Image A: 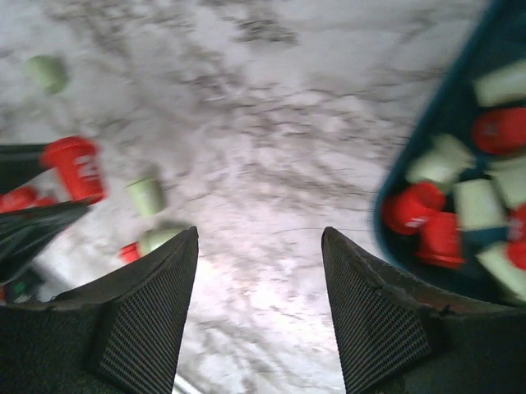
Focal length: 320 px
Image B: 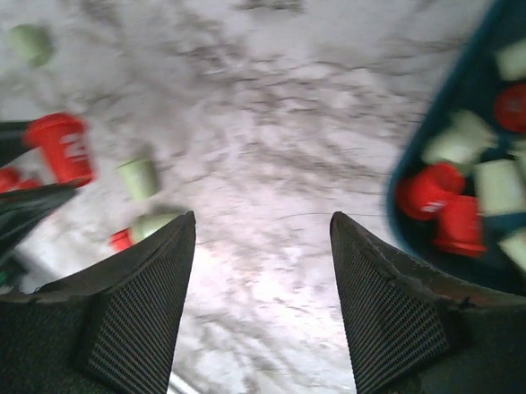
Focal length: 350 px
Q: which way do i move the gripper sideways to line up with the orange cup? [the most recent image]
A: Left
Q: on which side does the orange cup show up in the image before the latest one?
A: Left
